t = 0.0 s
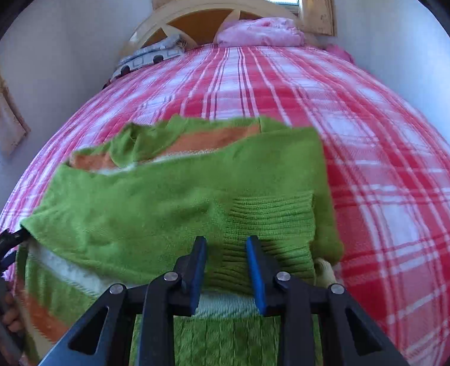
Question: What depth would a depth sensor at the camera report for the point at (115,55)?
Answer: Looks like 1.149 m.

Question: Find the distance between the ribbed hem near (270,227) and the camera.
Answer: It's roughly 0.116 m from the lens.

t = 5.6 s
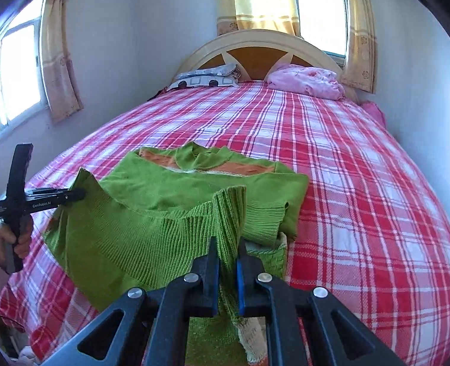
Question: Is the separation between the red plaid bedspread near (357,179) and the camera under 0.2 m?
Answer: no

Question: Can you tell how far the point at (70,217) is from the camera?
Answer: Depth: 0.174 m.

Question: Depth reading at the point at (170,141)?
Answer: Its depth is about 0.505 m.

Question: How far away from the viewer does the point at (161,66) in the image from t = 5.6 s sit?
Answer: 1.605 m or so.

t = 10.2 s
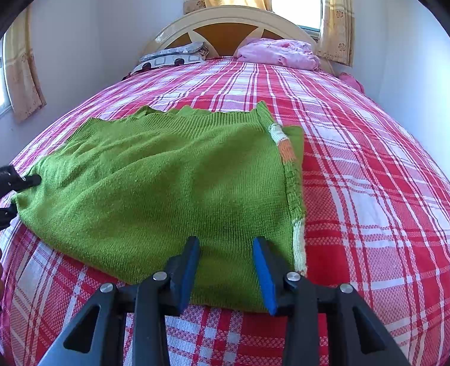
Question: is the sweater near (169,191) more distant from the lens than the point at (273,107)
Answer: no

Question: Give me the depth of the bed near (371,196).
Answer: Maybe 0.146 m.

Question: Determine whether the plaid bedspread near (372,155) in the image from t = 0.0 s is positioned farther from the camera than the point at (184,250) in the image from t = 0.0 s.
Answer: yes

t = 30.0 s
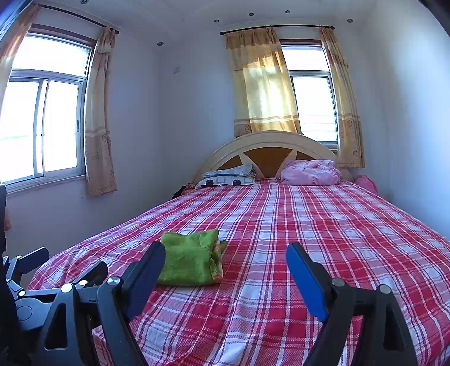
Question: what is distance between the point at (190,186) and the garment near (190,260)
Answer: The distance is about 1.665 m.

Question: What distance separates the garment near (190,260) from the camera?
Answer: Around 0.420 m.

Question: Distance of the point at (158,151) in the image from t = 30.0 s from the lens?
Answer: The depth is 2.265 m.

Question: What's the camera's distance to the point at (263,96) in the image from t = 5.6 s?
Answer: Approximately 0.934 m.

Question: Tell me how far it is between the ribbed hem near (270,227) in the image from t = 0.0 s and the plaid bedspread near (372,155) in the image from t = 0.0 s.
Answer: Approximately 0.161 m.

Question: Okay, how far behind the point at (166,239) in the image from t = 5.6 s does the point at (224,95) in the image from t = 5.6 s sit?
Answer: The point at (224,95) in the image from t = 5.6 s is farther by 0.812 m.

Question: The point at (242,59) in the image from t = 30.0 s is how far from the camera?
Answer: The camera is 1.837 m from the point at (242,59) in the image from t = 30.0 s.

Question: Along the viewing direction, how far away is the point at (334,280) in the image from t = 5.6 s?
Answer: 0.167 m from the camera.

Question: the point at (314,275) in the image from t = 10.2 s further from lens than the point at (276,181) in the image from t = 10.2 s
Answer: no

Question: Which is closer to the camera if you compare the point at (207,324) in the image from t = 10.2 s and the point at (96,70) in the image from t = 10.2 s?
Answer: It looks like the point at (207,324) in the image from t = 10.2 s is nearer.

